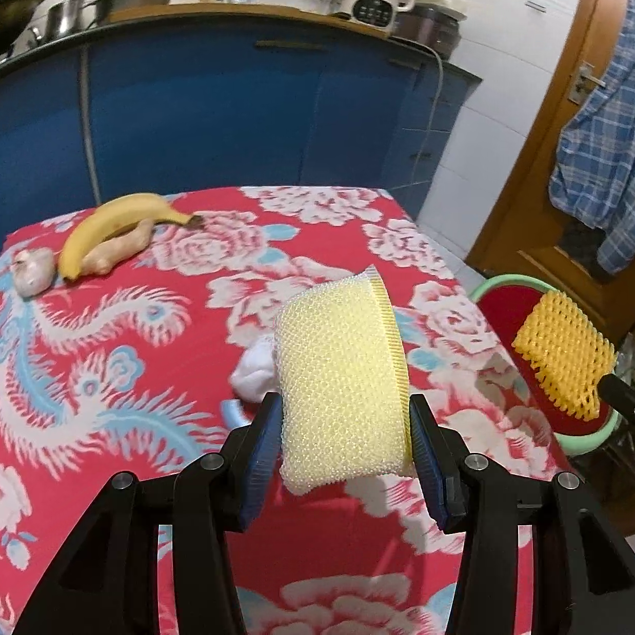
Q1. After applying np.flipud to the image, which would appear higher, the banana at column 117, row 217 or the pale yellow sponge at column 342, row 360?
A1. the pale yellow sponge

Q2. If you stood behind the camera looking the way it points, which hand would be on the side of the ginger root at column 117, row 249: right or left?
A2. left

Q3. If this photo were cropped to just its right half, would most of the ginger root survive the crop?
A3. no

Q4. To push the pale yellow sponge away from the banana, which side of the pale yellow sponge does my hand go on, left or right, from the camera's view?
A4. left

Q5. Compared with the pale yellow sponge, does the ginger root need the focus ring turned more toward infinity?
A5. yes

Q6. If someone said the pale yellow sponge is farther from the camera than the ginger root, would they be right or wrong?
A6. wrong

